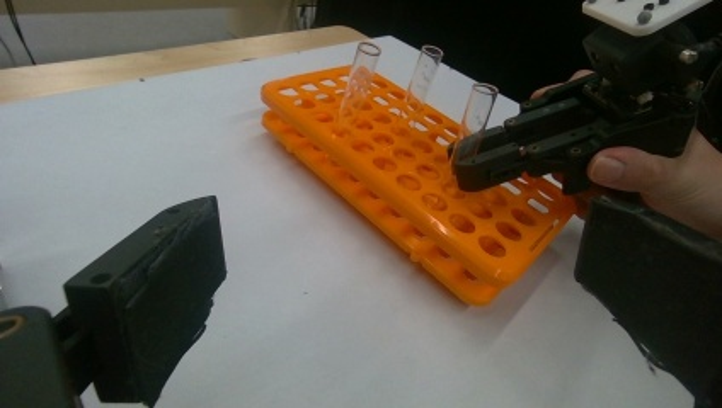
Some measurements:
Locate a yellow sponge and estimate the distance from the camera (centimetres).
No yellow sponge in view, so I can't say.
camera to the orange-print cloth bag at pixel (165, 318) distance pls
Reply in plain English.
The camera can't see the orange-print cloth bag from here.
If I drew a straight line from point (227, 235) to the orange rack at pixel (401, 182), how long would it be? Reply in plain English.
Going straight from point (227, 235) to the orange rack at pixel (401, 182) covers 12.3 cm.
